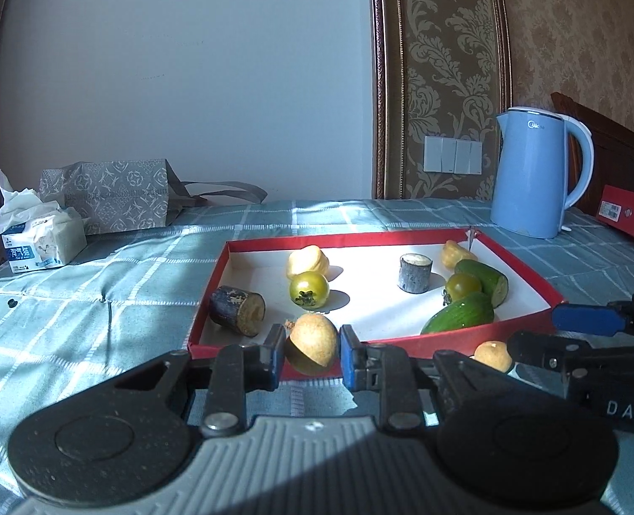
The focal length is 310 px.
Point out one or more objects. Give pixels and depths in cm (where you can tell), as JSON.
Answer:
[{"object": "round tan fruit", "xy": [313, 345], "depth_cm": 13.4}, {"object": "red tray", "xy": [408, 238], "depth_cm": 37.6}, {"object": "red box", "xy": [630, 217]}]

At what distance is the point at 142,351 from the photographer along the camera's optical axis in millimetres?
221

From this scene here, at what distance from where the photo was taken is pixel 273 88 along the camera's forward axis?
2.220 feet

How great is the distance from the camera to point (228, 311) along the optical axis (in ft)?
0.75

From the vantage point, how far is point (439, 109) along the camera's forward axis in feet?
2.19

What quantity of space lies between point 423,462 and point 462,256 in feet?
1.03

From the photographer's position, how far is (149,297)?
29.8 centimetres

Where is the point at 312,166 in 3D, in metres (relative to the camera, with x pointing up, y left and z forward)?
(0.226, 0.010, 0.755)

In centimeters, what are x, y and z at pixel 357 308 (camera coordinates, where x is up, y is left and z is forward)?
(-4.6, -3.7, 28.1)

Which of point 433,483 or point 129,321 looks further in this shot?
point 129,321

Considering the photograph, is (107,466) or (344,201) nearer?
(107,466)

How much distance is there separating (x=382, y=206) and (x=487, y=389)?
57.2cm

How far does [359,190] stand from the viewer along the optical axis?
779 mm

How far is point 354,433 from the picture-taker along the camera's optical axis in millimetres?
56

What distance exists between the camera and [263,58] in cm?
64.5

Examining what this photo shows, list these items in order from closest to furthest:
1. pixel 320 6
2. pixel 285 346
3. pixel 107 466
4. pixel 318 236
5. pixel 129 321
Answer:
pixel 107 466
pixel 285 346
pixel 129 321
pixel 318 236
pixel 320 6

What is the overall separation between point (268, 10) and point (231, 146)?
0.38 m

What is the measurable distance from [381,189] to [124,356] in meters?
0.64
